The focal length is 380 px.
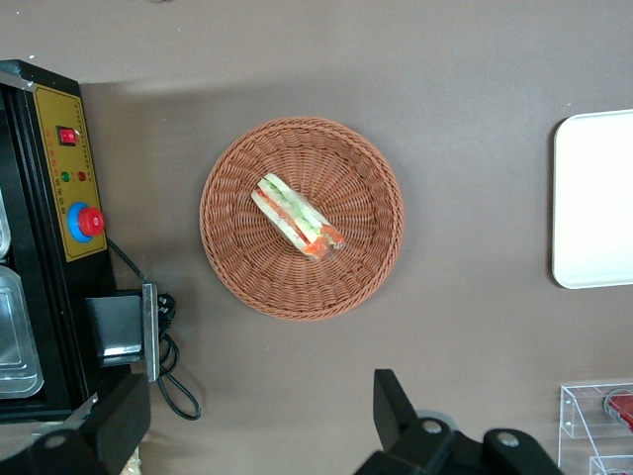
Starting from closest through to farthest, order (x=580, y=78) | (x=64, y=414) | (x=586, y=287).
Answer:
1. (x=64, y=414)
2. (x=580, y=78)
3. (x=586, y=287)

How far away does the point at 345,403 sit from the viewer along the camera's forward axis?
66.0 cm

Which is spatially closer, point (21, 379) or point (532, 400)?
point (21, 379)

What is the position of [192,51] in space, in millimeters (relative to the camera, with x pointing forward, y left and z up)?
(568, 189, 284)

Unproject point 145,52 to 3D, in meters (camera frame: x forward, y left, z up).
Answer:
(0.571, 0.260, 0.284)

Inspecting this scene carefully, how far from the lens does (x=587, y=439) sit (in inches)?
25.76

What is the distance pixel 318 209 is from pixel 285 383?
307mm

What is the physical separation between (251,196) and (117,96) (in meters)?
0.257

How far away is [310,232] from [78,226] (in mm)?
328

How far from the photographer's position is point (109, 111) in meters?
0.587

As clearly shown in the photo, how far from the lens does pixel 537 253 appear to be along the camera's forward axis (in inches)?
23.72

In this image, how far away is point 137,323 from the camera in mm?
583

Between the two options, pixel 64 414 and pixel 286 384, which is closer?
pixel 64 414

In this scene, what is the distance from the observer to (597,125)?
0.563 meters

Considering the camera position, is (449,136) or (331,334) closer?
(449,136)

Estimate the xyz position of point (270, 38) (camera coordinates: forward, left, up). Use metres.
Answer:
(0.561, 0.072, 0.301)

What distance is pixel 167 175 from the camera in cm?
60.2

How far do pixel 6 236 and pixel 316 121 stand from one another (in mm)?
428

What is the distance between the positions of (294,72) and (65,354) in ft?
1.668

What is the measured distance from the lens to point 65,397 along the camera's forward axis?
51.7 centimetres

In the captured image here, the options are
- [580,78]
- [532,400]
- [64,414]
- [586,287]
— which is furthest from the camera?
[532,400]

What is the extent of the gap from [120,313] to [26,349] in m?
0.121

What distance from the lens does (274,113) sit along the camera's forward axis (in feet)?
1.901
